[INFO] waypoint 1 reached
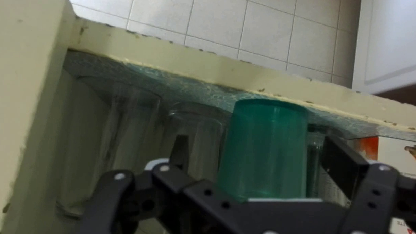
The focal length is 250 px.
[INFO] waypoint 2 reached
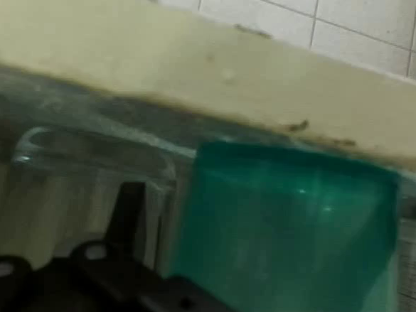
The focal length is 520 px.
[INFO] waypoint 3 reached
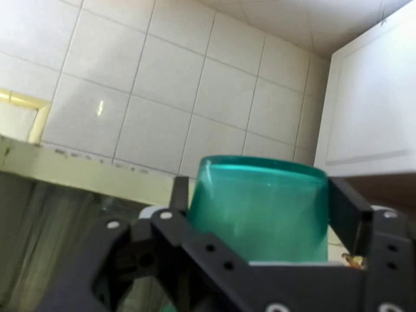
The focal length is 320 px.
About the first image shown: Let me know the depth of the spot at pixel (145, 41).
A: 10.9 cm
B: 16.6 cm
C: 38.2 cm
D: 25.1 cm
B: 16.6 cm
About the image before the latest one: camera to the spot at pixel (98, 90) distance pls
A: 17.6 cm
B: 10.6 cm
B: 10.6 cm
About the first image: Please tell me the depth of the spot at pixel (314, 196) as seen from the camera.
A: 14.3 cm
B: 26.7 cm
B: 26.7 cm
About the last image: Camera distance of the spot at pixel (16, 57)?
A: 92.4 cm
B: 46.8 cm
B: 46.8 cm
